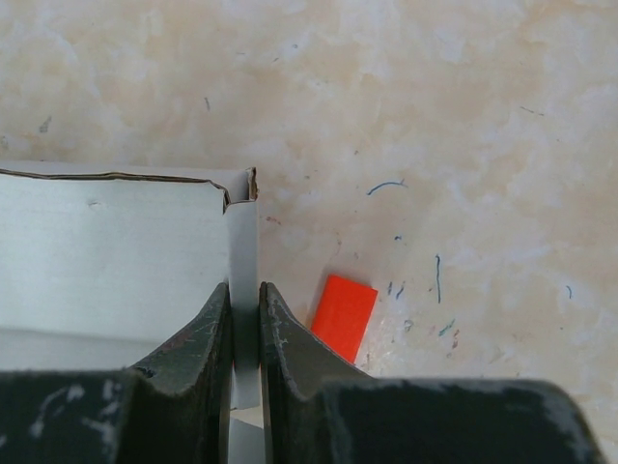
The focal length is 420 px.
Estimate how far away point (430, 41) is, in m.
0.22
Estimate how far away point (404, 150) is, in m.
0.22
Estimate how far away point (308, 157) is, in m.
0.22
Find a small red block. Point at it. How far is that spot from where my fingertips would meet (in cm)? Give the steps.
Where the fingertips would meet: pixel (248, 292), depth ≈ 14.9 cm
Small red block: pixel (349, 297), depth ≈ 20.5 cm
Ahead = object depth - fingertip depth = 20.5 - 14.9 = 5.6 cm
Right of the fingertips ≈ 4.8 cm
Down from the fingertips ≈ 1.0 cm
Distance = √(ahead² + right² + down²) = √(5.6² + 4.8² + 1.0²) = 7.4 cm
